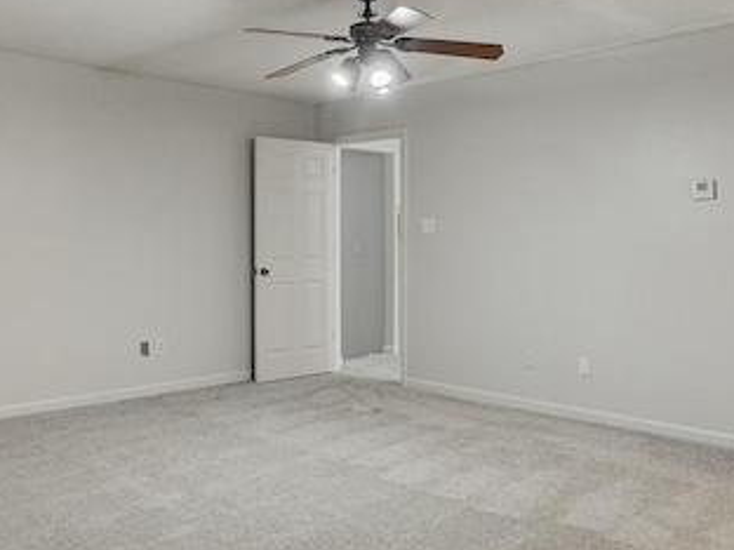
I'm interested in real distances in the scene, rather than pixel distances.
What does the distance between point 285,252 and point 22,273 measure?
2.26m

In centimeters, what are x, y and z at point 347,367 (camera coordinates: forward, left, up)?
(741, 20, -89)

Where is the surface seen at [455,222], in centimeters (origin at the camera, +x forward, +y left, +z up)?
(604, -68, 42)

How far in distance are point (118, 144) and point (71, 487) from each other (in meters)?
2.84

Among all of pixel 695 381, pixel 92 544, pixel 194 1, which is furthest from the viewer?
pixel 695 381

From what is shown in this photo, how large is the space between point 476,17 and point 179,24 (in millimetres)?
1724

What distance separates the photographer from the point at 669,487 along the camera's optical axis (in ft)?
13.0

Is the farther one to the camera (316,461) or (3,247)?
(3,247)

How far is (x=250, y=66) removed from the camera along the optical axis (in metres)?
5.54

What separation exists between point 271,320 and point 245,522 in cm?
334

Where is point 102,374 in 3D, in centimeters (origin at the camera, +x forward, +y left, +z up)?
(567, 198, -74)

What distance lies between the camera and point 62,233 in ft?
17.8

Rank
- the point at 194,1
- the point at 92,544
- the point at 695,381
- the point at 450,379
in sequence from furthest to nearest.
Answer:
the point at 450,379 → the point at 695,381 → the point at 194,1 → the point at 92,544

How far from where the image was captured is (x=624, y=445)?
4.73 m

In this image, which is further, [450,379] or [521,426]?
[450,379]

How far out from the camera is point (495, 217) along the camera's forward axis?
5.79 metres

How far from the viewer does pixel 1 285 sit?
16.8 ft

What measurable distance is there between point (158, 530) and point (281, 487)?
2.42ft

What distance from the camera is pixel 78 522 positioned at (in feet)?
10.9

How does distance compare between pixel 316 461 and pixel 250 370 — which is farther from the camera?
pixel 250 370

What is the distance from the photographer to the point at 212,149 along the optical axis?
6308mm

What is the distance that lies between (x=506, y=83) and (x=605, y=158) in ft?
3.25

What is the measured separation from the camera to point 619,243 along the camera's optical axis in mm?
5138
